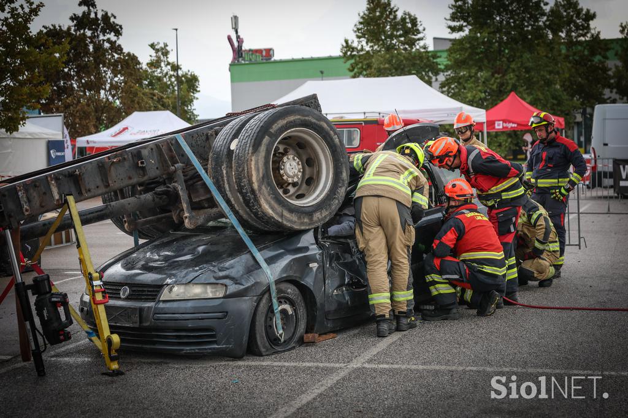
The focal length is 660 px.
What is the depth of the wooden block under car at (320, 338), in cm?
547.3
